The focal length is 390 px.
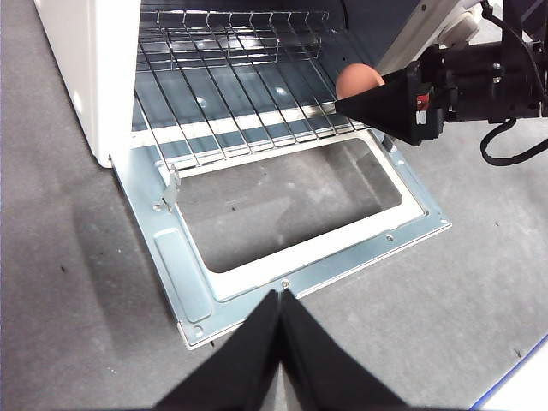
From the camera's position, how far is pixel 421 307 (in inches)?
15.55

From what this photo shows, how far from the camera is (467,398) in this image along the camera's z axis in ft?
1.182

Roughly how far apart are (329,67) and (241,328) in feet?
1.501

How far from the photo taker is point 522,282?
466 millimetres

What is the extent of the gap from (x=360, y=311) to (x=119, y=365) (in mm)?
210

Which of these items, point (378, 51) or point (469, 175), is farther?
point (469, 175)

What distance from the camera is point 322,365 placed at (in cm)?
7.6

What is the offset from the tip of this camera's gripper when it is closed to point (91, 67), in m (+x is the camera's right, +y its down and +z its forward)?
(-0.117, -0.115, 0.117)

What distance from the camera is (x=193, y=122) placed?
15.36 inches

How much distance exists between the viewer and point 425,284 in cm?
41.2

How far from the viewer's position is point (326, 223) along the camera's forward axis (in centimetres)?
40.7

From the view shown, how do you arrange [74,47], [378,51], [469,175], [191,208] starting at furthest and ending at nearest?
[469,175] → [378,51] → [191,208] → [74,47]

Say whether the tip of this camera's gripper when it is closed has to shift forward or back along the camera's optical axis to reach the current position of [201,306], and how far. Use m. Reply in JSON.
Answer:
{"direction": "forward", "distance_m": 0.174}

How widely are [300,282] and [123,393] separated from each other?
15.6cm

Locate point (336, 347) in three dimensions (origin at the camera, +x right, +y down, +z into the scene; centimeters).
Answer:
(1.2, 3.0, 8.3)

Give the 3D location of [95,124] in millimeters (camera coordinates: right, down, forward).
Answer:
(-133, -59, 281)

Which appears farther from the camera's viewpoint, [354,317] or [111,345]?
[354,317]

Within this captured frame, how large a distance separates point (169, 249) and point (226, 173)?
0.112m

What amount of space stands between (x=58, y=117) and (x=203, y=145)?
132mm

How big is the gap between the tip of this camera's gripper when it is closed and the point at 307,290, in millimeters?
222

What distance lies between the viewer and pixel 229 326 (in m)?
0.298

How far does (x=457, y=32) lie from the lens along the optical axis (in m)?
0.373

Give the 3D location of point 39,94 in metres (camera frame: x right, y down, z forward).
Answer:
(-0.222, -0.103, 0.361)

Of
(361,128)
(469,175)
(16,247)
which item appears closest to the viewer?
(16,247)

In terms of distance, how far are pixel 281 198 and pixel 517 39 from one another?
0.778 feet

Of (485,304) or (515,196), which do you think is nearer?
(485,304)

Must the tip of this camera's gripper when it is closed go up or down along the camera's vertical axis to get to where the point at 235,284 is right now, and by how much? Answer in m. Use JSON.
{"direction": "down", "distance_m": 0.035}
